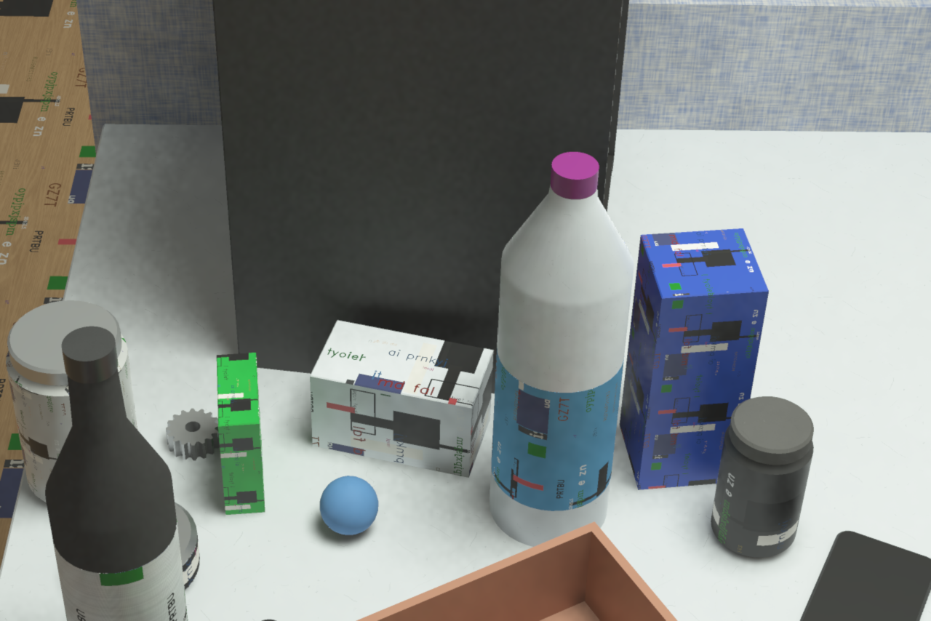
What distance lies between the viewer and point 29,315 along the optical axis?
1.297 metres

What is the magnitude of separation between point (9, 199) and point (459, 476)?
69.58 inches

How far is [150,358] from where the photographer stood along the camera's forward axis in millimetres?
1474

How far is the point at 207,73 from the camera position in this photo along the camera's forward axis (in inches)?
66.50

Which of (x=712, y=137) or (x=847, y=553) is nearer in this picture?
(x=847, y=553)

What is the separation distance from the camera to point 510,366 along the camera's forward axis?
1236 millimetres

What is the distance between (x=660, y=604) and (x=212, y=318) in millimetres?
503

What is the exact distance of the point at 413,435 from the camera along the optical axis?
1.366 meters

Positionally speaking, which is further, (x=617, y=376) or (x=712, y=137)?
(x=712, y=137)

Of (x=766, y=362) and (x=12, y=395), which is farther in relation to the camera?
(x=766, y=362)

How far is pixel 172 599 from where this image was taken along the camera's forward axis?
3.760 ft

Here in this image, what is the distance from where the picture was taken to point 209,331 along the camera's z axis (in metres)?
1.501

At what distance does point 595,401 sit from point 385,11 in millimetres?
301

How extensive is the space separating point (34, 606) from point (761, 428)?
52.2 centimetres

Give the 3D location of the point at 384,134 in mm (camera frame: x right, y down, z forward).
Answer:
(-58, -126, 1305)

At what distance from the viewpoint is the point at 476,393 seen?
134.4 cm

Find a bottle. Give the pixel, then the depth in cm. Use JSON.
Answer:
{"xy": [559, 360], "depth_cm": 120.8}

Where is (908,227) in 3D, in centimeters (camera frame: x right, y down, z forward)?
(39.6, -7.4, 163.2)

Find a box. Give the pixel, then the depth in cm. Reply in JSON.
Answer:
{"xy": [401, 398], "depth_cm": 134.4}
